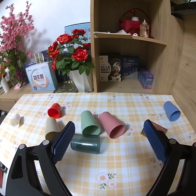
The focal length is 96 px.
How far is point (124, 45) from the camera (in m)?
0.750
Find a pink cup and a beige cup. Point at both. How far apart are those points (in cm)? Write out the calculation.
Pink cup: pixel (112, 124), depth ≈ 33.3 cm
Beige cup: pixel (51, 128), depth ≈ 30.5 cm
Offset across the image ≈ 22.9 cm
Depth offset = 33.3 − 30.5 = 2.8 cm
Total distance = √(offset across the image² + depth offset²) = √(22.9² + 2.8²) = 23.1 cm
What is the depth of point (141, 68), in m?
0.769
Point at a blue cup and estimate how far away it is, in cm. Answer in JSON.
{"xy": [171, 111], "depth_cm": 40.0}
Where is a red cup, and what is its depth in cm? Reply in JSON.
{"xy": [54, 110], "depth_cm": 43.8}
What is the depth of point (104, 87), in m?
0.722
